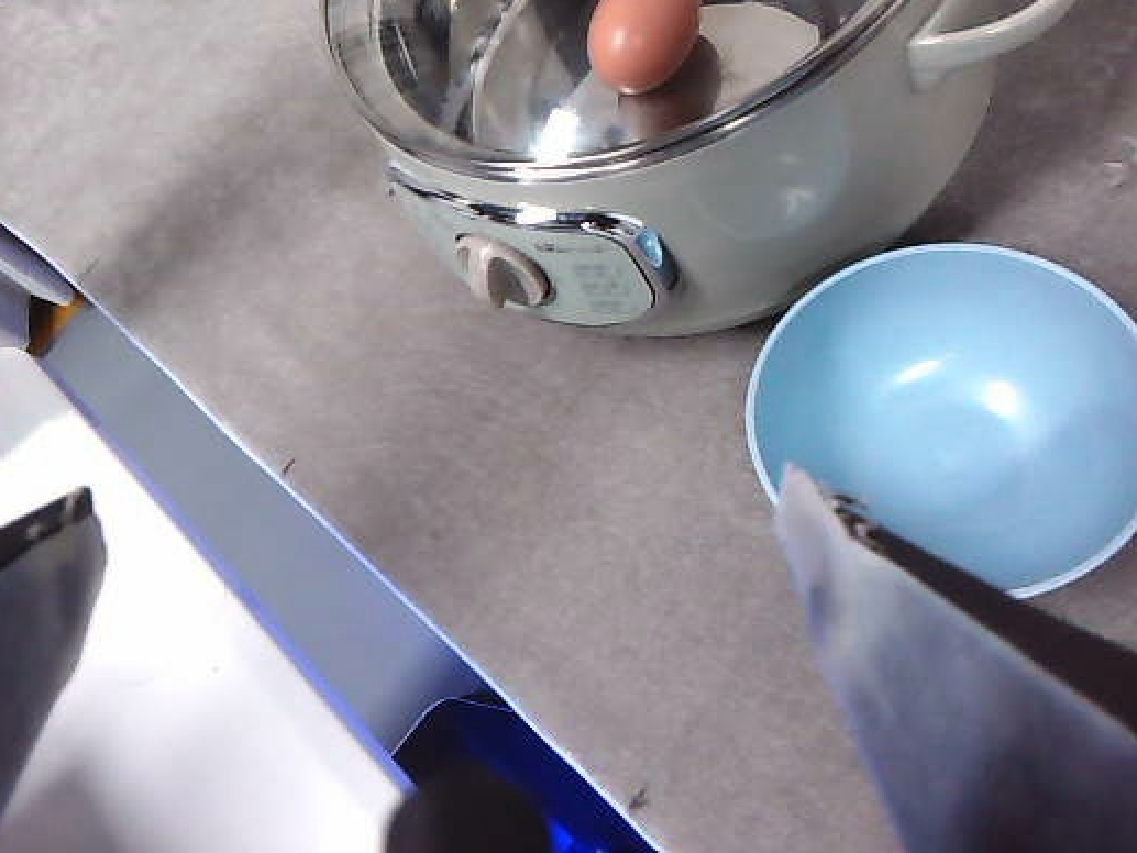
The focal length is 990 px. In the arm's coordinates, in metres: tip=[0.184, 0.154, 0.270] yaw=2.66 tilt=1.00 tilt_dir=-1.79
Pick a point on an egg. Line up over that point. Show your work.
Egg: at (643, 29)
Going straight down, the gripper lands at: (733, 790)
Error right in the image ~ 0.018 m (measured parallel to the ground, though from here the point appears left of the landing spot)
Error up in the image ~ 0.264 m
Image right, in the arm's axes = (cos(yaw), sin(yaw)) = (cos(2.66), sin(2.66)) = (-0.886, 0.463)
Image up, in the arm's axes = (-sin(yaw), cos(yaw)) = (-0.463, -0.886)
Move = error right * image right + error up * image up = 0.018 * (-0.886, 0.463) + 0.264 * (-0.463, -0.886) = (-0.138, -0.226) m
New position = tip + move = (0.184, 0.154) + (-0.138, -0.226) = (0.046, -0.072) m
Length of the move = sqrt((-0.138)**2 + (-0.226)**2) = 0.265 m
Lined up to begin with (within 0.02 m)? 0.265 >= 0.02, so no
